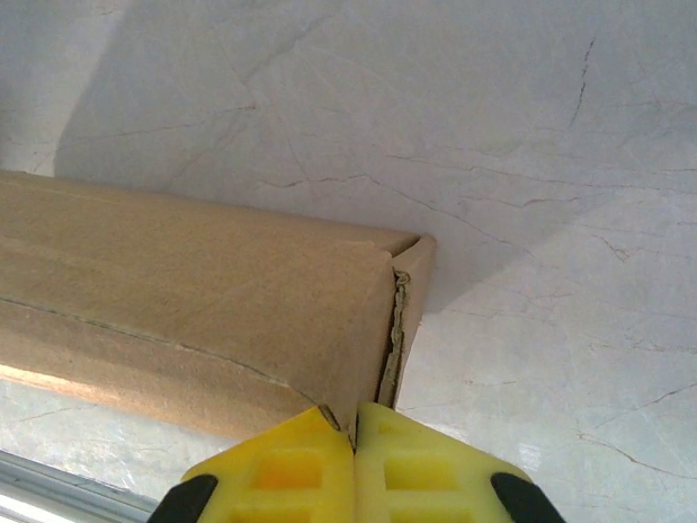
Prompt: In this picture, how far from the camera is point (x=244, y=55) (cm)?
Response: ~27.2 cm

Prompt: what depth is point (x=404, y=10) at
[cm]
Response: ~24.7 cm

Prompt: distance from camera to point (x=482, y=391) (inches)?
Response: ~10.0 in

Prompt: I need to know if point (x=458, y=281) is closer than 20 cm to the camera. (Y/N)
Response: N

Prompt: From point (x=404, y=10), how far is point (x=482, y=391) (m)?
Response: ~0.221 m

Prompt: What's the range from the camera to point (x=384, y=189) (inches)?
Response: ~10.1 in

